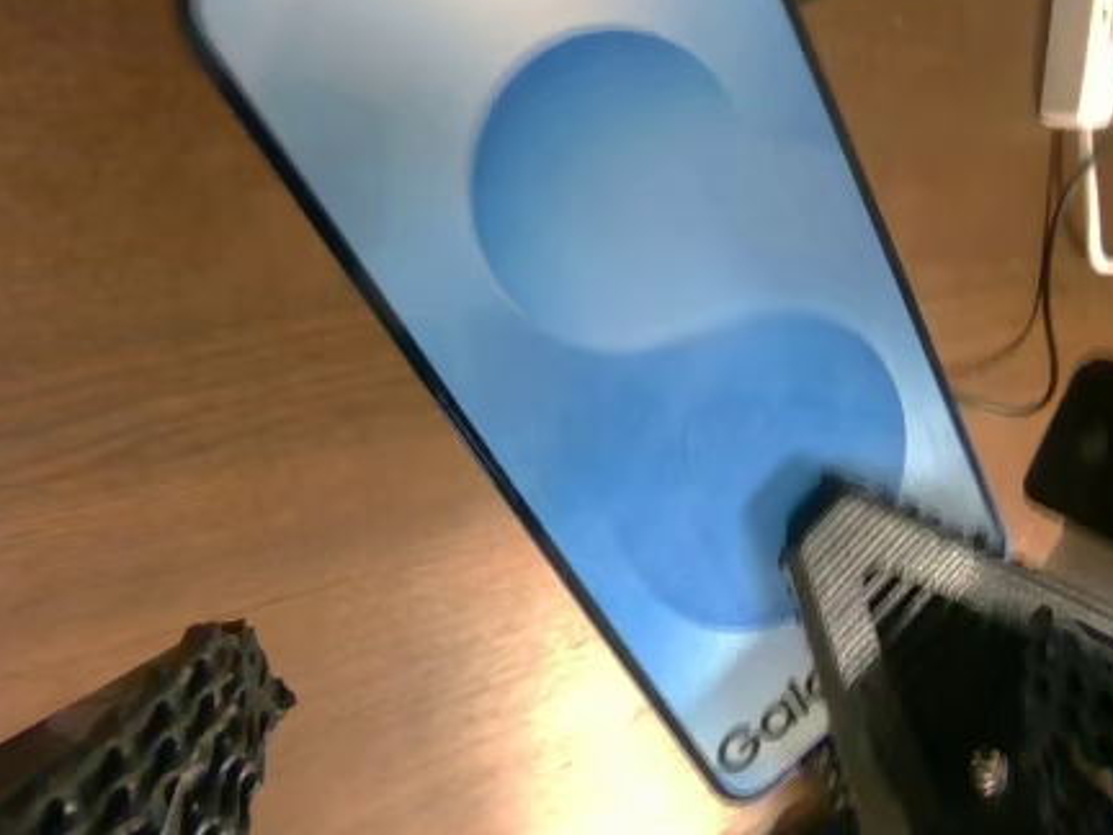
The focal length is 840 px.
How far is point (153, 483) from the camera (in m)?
0.270
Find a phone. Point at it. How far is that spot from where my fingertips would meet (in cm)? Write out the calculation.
Where the fingertips would meet: pixel (647, 668), depth ≈ 9.5 cm
Phone: pixel (526, 91), depth ≈ 10.7 cm
Forward = object depth − fingertip depth = 10.7 − 9.5 = 1.2 cm
Right of the fingertips ≈ -1.6 cm
Down from the fingertips ≈ -7.0 cm
Total distance = √(forward² + right² + down²) = √(1.2² + (-1.6)² + (-7.0)²) = 7.3 cm
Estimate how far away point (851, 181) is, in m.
0.129
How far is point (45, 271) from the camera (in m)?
0.241
